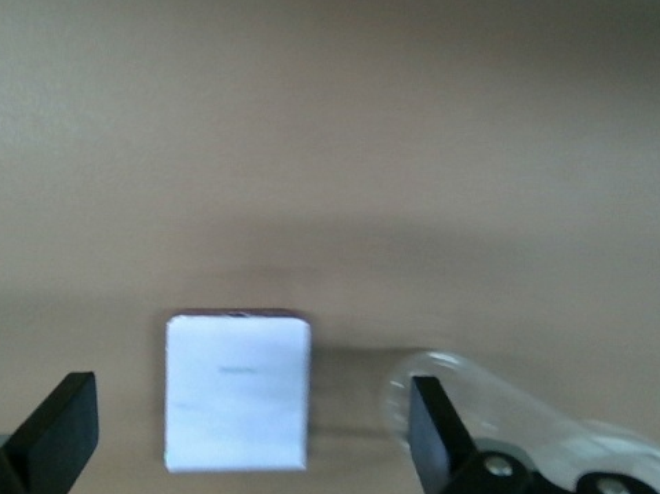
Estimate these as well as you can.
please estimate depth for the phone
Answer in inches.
11.3 in.
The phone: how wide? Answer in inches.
3.1 in.
